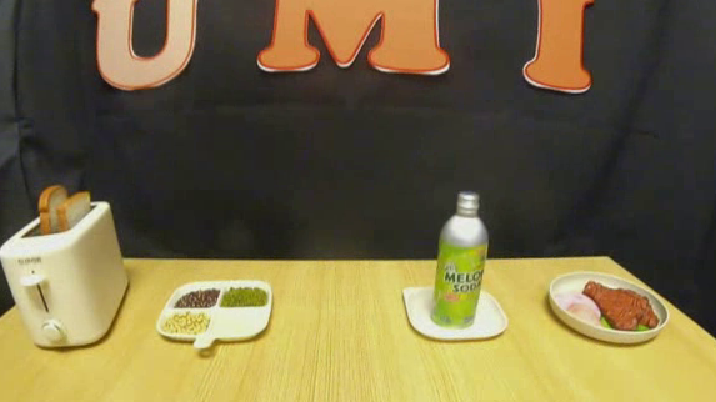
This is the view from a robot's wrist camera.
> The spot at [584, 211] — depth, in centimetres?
78.6 centimetres
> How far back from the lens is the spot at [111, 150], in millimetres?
793 millimetres
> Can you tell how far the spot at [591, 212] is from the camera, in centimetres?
78.4 centimetres
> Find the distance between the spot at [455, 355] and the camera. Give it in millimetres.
447 millimetres
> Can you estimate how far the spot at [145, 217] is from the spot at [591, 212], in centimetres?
97.9 centimetres
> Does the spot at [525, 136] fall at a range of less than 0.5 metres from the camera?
No
